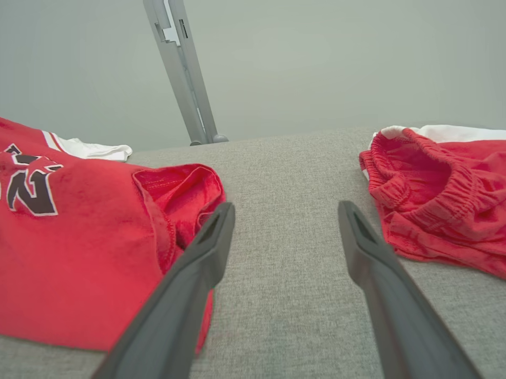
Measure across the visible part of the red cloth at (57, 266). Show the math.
Real size ≈ 13.1 cm
Edge pixels: (39, 341), (84, 159)
Apparent size = √((84 − 39)² + (341 − 159)²) = 187 px
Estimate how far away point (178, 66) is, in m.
0.58
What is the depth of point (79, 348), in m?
0.15
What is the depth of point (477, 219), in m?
0.15
